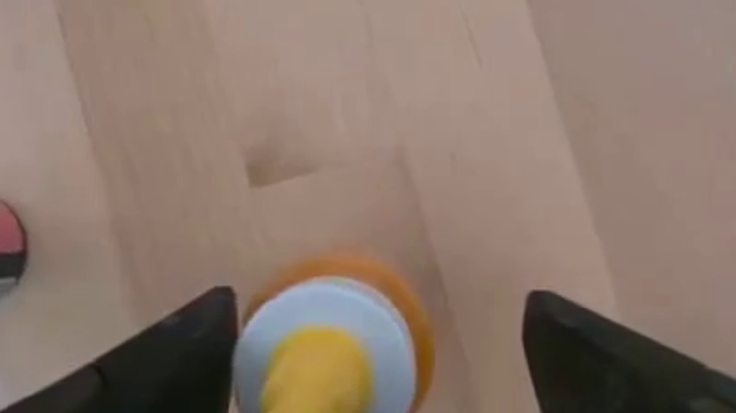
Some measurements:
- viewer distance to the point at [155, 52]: 187 mm
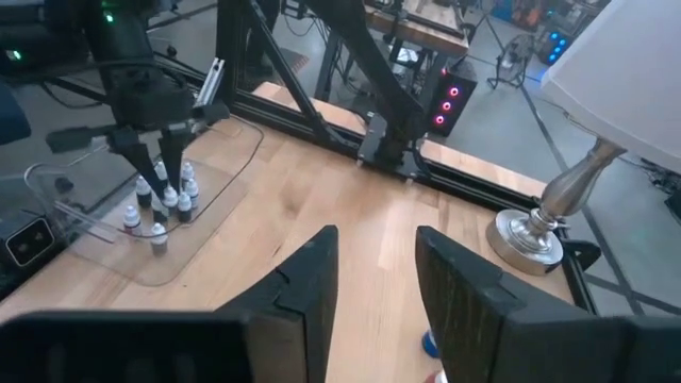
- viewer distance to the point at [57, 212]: 407 mm
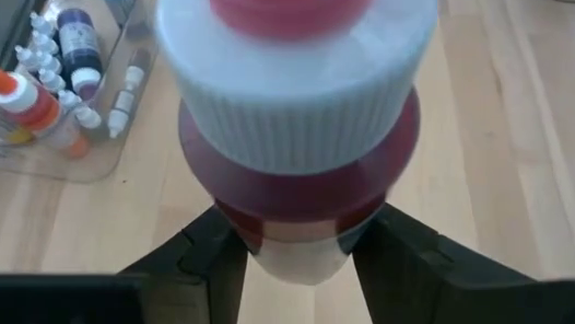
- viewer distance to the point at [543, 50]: 400 mm
